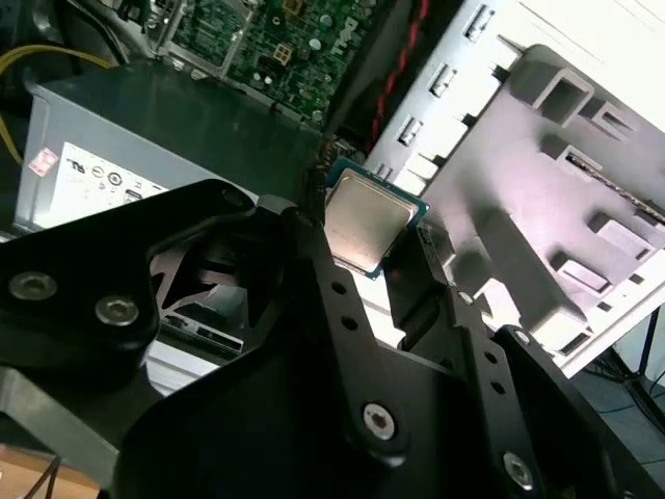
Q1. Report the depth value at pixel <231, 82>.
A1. 0.31 m

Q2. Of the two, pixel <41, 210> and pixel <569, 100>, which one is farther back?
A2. pixel <569, 100>

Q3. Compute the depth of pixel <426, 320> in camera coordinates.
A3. 0.12 m

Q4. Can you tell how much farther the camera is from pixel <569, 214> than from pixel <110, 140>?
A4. 0.17 m

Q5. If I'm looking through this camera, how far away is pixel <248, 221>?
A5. 0.11 m

